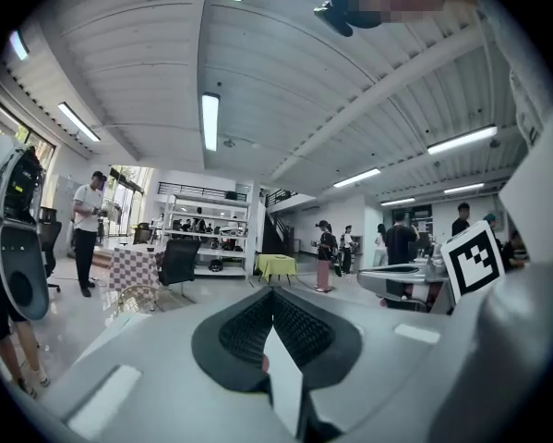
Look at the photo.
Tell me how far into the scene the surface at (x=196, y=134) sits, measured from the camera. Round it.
Around 230 cm.

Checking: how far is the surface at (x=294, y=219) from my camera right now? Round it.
Around 727 cm.

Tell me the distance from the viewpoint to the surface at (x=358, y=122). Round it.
Around 180 cm.

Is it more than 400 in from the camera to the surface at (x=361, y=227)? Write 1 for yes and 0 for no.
0

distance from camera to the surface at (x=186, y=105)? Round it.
Around 158 cm.

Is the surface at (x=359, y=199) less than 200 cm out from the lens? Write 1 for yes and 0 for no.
0

